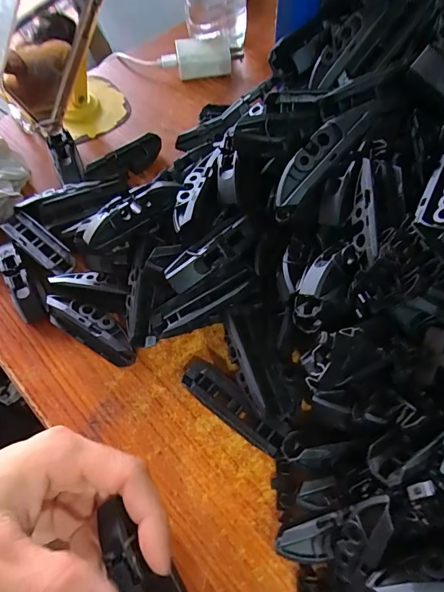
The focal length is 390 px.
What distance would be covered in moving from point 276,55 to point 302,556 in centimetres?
30.8

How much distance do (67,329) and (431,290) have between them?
0.221 meters

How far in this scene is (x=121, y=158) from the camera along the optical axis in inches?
12.99

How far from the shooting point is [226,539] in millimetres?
212

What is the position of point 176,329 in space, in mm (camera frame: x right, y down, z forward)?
(-28, 21, 241)

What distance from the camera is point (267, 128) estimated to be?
0.238 m

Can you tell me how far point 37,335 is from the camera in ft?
0.890

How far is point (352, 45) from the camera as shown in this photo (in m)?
0.255

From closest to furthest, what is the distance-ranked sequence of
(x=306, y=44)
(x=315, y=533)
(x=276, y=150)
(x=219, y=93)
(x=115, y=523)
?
(x=115, y=523), (x=315, y=533), (x=276, y=150), (x=306, y=44), (x=219, y=93)

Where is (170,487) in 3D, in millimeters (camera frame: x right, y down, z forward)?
(-30, 110, 224)

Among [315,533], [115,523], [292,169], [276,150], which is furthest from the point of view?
[276,150]

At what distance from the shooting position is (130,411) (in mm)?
245

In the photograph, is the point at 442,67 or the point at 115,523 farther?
the point at 442,67

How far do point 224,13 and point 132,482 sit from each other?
1.470 ft

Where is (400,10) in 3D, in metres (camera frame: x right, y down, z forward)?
(0.115, -0.184, 0.251)

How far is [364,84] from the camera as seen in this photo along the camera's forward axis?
9.20 inches

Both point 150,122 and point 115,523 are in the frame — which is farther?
point 150,122

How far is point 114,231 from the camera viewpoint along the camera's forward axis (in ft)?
0.814

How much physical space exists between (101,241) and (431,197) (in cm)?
18.8

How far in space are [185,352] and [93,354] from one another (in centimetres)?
6.2

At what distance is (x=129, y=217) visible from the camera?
249 millimetres

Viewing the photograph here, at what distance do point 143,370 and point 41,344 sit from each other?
7.5 centimetres

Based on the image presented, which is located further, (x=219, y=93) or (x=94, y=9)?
(x=219, y=93)
